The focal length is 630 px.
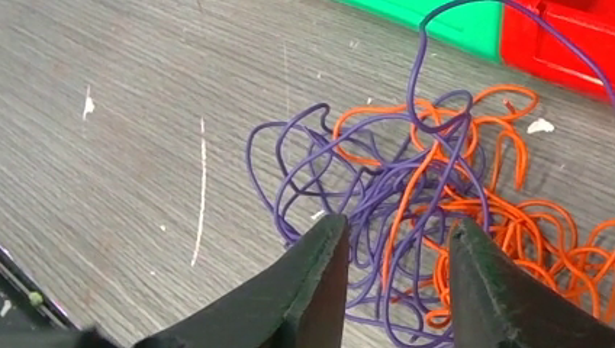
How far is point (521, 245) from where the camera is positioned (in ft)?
0.731

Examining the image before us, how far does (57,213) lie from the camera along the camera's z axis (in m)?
0.392

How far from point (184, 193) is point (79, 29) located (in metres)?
0.170

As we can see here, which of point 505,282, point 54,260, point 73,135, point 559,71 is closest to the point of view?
point 505,282

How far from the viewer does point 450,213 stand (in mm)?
235

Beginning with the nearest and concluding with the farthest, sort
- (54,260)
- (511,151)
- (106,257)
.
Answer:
(511,151)
(106,257)
(54,260)

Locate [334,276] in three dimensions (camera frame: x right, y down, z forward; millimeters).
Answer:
(5, 19, 116)

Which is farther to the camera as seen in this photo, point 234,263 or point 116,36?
point 116,36

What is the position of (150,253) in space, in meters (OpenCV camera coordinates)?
(-0.079, 0.040, 0.341)

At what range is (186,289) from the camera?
319 mm

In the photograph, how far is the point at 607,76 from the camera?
0.197 metres

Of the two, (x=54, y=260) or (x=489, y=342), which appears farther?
(x=54, y=260)

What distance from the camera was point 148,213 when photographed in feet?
1.148

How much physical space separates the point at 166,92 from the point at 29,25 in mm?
165

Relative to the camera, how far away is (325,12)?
1.068 ft

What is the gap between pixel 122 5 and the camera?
16.66 inches

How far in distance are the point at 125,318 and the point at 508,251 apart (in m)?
0.202

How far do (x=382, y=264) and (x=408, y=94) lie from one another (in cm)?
7.3

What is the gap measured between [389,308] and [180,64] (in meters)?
0.197

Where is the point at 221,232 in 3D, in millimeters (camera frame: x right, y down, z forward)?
(-40, 29, 318)

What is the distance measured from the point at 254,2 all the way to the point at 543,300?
0.298m

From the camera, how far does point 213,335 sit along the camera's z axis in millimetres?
80

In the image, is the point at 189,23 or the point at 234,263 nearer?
the point at 234,263
